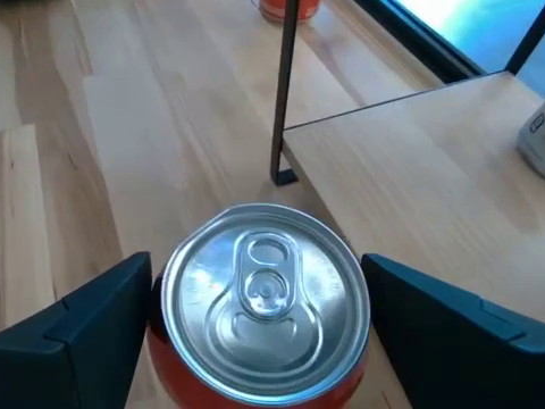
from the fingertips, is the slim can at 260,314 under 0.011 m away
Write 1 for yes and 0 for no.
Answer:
0
